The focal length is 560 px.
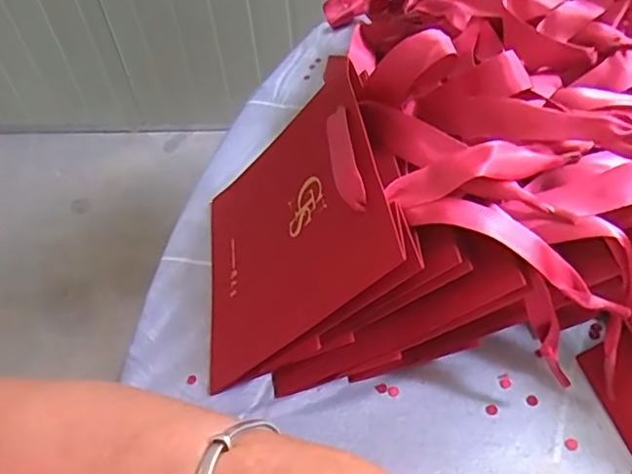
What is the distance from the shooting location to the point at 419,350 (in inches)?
11.20

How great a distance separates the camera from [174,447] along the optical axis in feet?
0.663

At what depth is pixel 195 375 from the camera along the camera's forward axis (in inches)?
11.72

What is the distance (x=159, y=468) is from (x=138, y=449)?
0.011 meters

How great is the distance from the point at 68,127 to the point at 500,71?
73.87 inches

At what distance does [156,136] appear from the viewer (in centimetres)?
186.2

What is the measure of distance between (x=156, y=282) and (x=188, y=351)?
0.181 feet

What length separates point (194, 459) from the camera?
20.0cm

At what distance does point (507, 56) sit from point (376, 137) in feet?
0.243

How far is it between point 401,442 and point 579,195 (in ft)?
0.473

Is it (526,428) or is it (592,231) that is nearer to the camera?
(592,231)

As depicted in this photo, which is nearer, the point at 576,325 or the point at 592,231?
the point at 592,231

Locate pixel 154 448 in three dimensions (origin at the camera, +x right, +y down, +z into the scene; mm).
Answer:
(-58, 76, 202)

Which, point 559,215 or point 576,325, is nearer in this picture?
point 559,215

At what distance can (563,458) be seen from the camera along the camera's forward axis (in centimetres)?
26.5

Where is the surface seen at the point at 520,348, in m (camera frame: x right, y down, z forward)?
(0.109, 0.060, 0.303)

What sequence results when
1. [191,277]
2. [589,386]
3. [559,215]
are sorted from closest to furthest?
[559,215], [589,386], [191,277]

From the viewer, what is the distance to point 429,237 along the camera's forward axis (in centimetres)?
23.7

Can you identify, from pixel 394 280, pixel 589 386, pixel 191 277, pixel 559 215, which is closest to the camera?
pixel 394 280

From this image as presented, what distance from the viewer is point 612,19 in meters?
0.362

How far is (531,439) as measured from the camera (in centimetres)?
27.1

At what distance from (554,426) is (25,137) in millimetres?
2122

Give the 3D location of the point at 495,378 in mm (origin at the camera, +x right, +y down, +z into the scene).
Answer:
(92, 73, 291)
